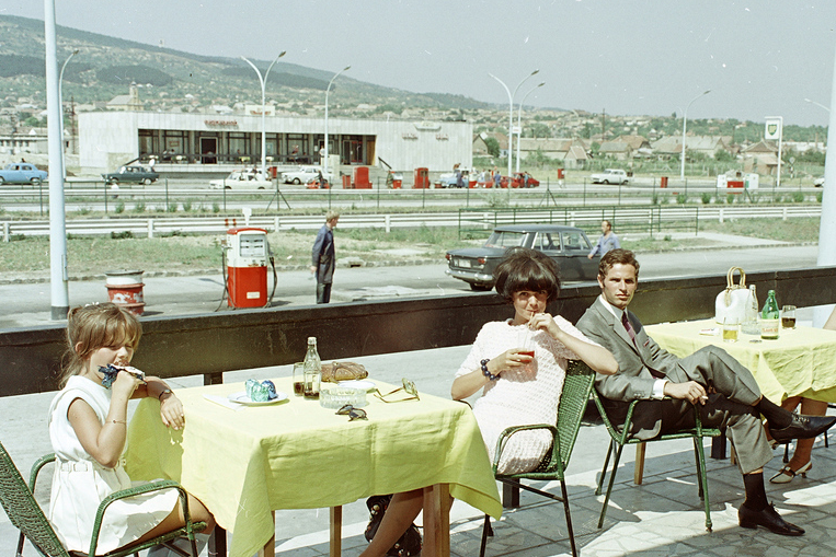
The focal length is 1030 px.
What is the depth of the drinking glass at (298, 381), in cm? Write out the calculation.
Edges: (298, 362), (298, 395)
Physical size ≈ 15.2 cm
Size in the image = 395 - 362 = 33 px
Distance = focal length * physical size / size in the image = 1030 * 15.2 / 33 = 474.4 cm
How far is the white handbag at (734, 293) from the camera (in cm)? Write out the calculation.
Edges: (738, 266), (725, 324)
Physical size ≈ 37.4 cm
Size in the image = sqrt((738 - 725)^2 + (324 - 266)^2) = 59 px
Distance = focal length * physical size / size in the image = 1030 * 37.4 / 59 = 652.9 cm
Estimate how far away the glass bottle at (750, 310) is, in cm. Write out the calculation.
Edges: (750, 284), (750, 334)
Physical size ≈ 31.3 cm
Size in the image = 334 - 284 = 50 px
Distance = focal length * physical size / size in the image = 1030 * 31.3 / 50 = 644.8 cm
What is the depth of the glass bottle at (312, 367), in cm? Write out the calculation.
Edges: (312, 336), (312, 397)
Physical size ≈ 27.1 cm
Size in the image = 397 - 336 = 61 px
Distance = focal length * physical size / size in the image = 1030 * 27.1 / 61 = 457.6 cm
